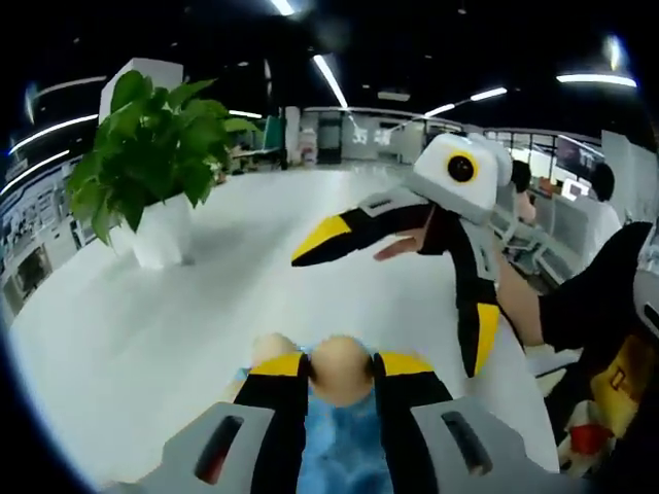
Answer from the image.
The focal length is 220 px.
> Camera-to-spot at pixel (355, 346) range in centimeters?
10.8 centimeters or so.
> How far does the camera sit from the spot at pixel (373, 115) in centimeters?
I'd estimate 491.8 centimeters.
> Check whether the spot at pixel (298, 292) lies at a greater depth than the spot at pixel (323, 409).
yes
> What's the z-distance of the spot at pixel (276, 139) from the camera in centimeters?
The spot at pixel (276, 139) sits about 129.7 centimeters away.
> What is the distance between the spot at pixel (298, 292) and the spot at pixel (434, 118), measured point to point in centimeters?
Just about 633.3 centimeters.
